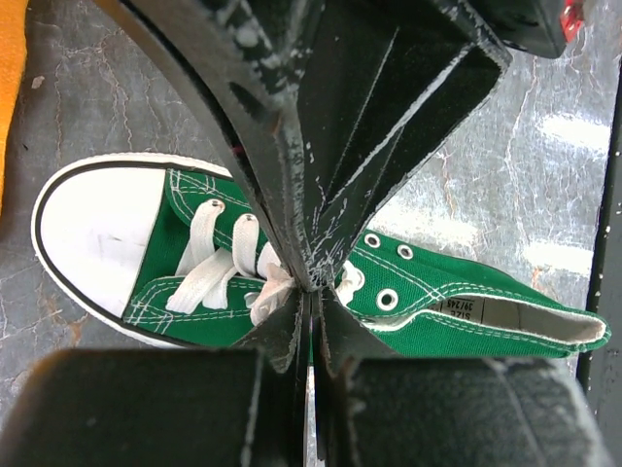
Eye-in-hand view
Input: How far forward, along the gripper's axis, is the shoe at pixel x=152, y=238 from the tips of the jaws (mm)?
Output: 24 mm.
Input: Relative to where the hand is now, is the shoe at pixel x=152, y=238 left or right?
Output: Left.
